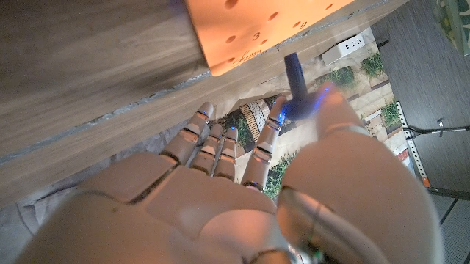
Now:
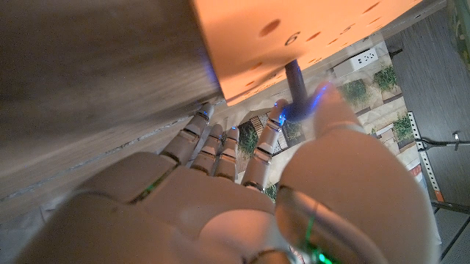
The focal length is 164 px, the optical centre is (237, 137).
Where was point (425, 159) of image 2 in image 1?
[412, 147]
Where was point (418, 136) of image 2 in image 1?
[405, 124]
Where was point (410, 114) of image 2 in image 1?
[398, 104]
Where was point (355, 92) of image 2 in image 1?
[344, 79]
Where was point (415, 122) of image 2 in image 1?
[402, 112]
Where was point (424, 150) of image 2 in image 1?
[411, 138]
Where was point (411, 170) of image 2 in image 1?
[399, 155]
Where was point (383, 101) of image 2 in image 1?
[371, 88]
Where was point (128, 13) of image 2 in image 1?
out of view
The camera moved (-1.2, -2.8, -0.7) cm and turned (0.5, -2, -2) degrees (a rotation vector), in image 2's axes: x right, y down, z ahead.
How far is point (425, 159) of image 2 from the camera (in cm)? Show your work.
Match in image 1: (412, 147)
Lens distortion: small
With the camera's turn undone = (412, 147) rotated by (-0.5, 2, 2) degrees = (424, 155)
Disparity in y = 155 − 159 = -4 px, too small to triangulate
Depth ≈ 152.6 cm
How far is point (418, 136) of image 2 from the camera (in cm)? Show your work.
Match in image 1: (405, 124)
Lens distortion: small
With the camera's turn undone = (405, 124) rotated by (-0.5, 2, 2) degrees = (417, 131)
Disparity in y = 131 − 136 = -5 px, too small to triangulate
Depth ≈ 150.5 cm
